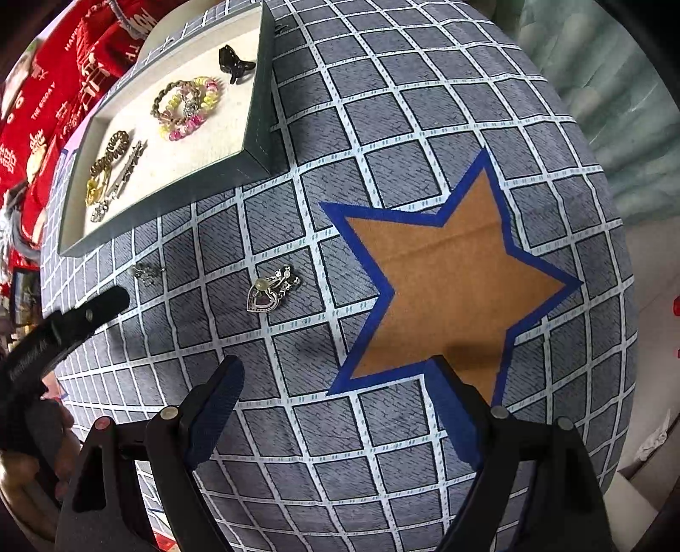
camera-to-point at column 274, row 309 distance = 0.145 meters
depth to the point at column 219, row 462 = 0.157 meters
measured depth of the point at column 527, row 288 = 0.117 meters
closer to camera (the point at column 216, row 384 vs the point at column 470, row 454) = The point at column 470, row 454
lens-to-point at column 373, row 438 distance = 0.133 meters
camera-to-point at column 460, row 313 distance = 0.125 meters
